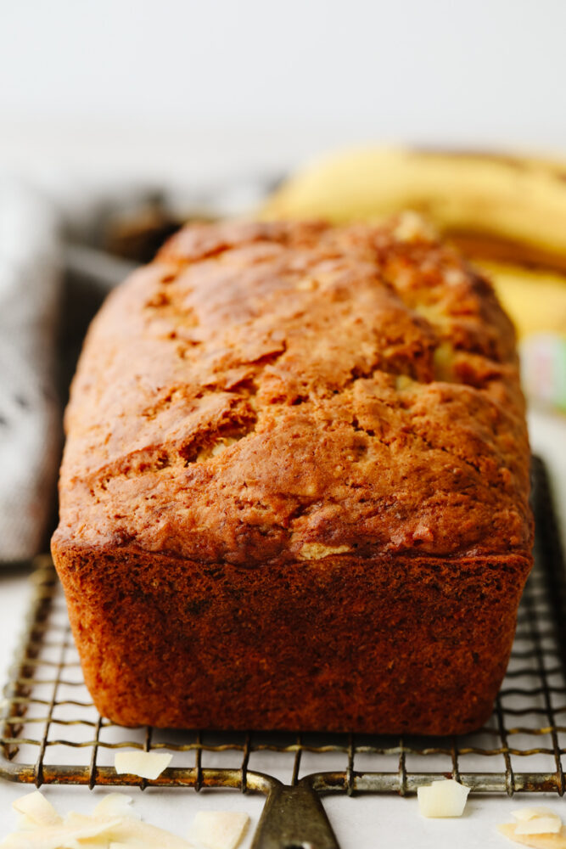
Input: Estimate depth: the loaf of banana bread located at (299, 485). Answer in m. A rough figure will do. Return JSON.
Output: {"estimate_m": 0.34}
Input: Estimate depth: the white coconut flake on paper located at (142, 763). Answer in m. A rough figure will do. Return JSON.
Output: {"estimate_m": 0.35}
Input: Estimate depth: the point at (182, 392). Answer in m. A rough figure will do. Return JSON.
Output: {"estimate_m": 0.37}
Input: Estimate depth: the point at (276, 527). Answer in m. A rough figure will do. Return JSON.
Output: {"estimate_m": 0.34}
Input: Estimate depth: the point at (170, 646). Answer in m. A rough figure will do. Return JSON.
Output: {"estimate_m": 0.35}
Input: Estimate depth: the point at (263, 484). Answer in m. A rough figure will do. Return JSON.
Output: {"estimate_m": 0.34}
